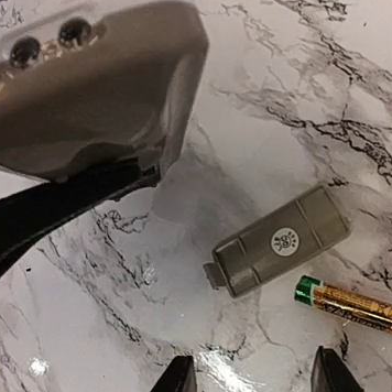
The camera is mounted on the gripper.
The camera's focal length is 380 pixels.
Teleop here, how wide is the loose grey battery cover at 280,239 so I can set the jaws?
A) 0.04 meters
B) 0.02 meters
B
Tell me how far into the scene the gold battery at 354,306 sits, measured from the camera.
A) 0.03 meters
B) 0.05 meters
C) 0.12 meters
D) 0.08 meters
C
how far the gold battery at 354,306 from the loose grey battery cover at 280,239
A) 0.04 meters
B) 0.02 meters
A
